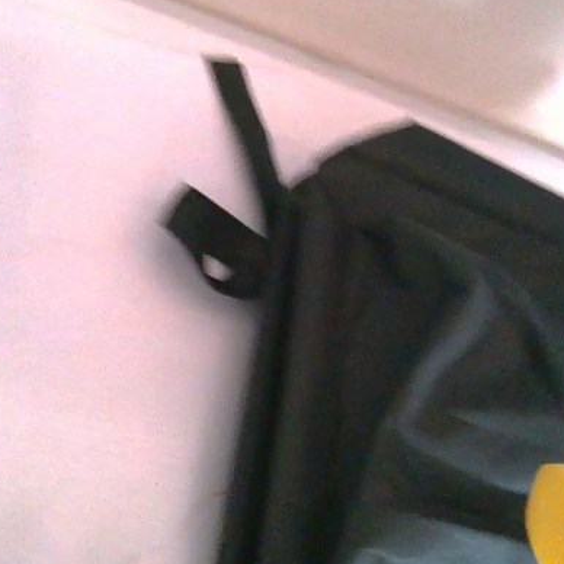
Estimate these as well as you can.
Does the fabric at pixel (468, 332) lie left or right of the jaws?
Right, as far as I can tell.
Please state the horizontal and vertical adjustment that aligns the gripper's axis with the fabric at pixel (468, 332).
It's 9.8 cm right and 5.8 cm down in the gripper's frame.
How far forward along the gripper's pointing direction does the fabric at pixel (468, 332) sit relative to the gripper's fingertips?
Roughly 14.4 cm.
